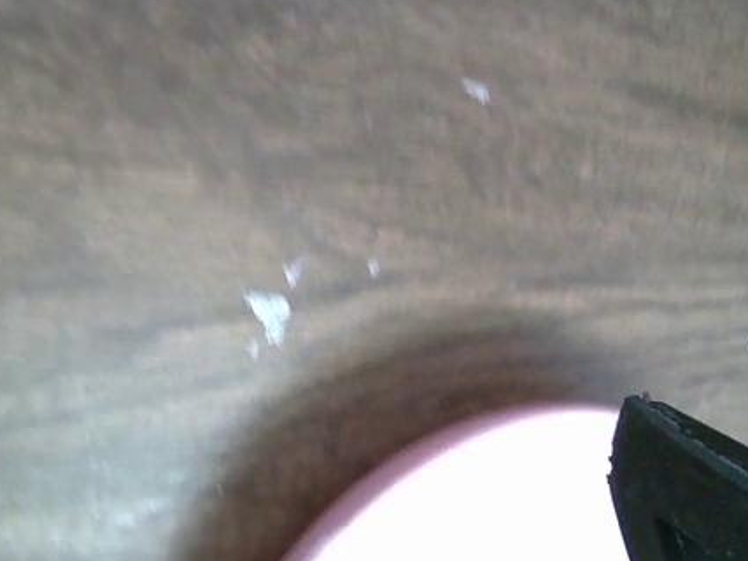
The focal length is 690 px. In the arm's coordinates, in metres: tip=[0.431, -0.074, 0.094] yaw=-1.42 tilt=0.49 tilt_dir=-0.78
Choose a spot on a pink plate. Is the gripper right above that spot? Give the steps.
Pink plate: at (489, 514)
Spot straight below the gripper: (162, 289)
Error right in the picture ≈ 0.108 m
Error up in the picture ≈ -0.093 m
Picture right, in the arm's axes = (cos(yaw), sin(yaw)) = (cos(-1.42), sin(-1.42)) = (0.150, -0.989)
Picture up, in the arm's axes = (-sin(yaw), cos(yaw)) = (0.989, 0.150)
Move = error right · picture right + error up · picture up = 0.108 · (0.150, -0.989) + (-0.093) · (0.989, 0.150) = (-0.076, -0.121) m
Target = tip + move = (0.431, -0.074) + (-0.076, -0.121) = (0.355, -0.195) m
Distance to move = √((-0.076)² + (-0.121)²) = 0.143 m
Lined up (within 0.02 m)? 0.143 ≥ 0.02, so no
